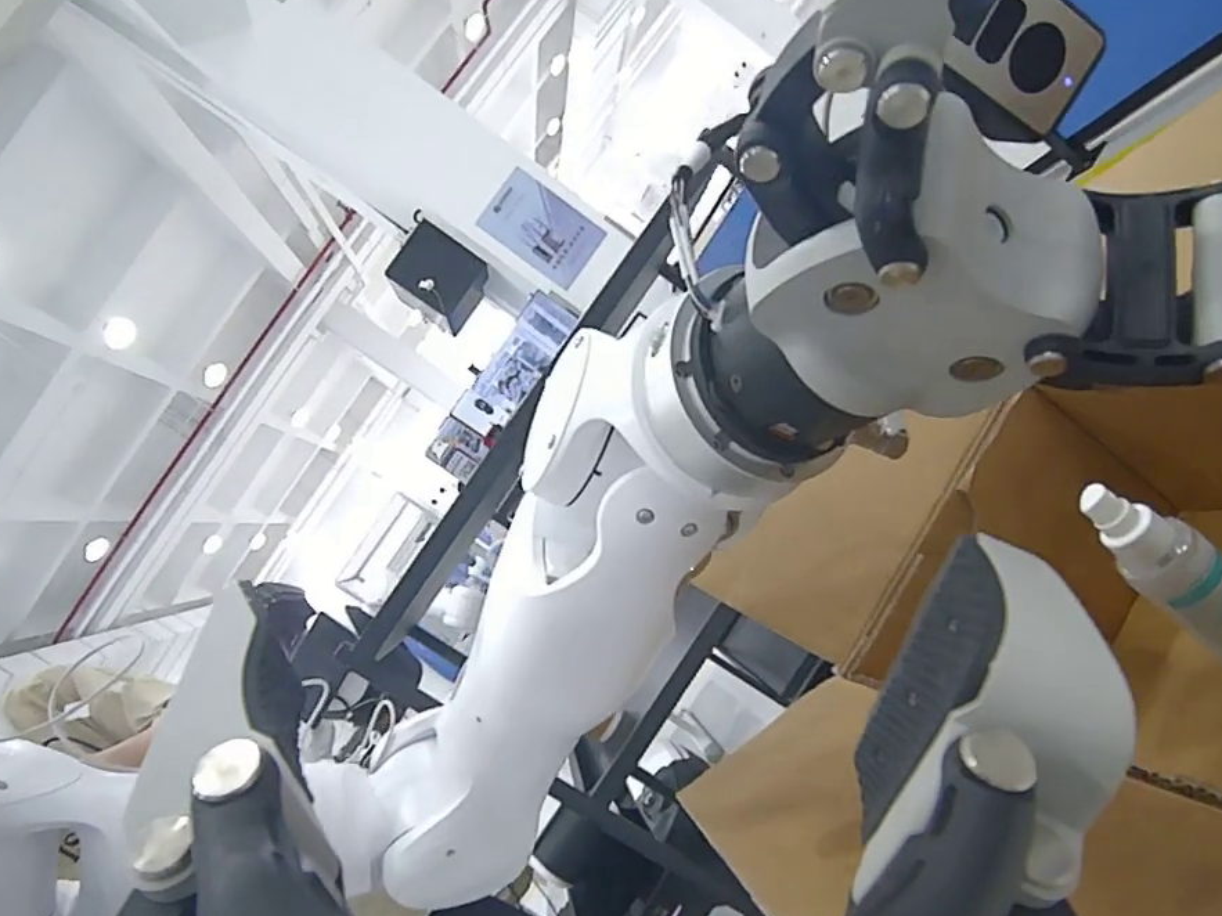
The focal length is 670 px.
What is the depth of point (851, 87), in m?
0.106
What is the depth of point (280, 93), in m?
3.630
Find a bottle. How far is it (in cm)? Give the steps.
Position in the image: (1185, 598)
Opposite edges: (1157, 606), (1213, 545)
Size in pixels = √((1213 − 1157)² + (606 − 545)²) = 83 px
True size ≈ 3.9 cm
Distance = focal length × true size / size in pixels = 670 × 3.9 / 83 = 31.5 cm
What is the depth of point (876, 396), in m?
0.169
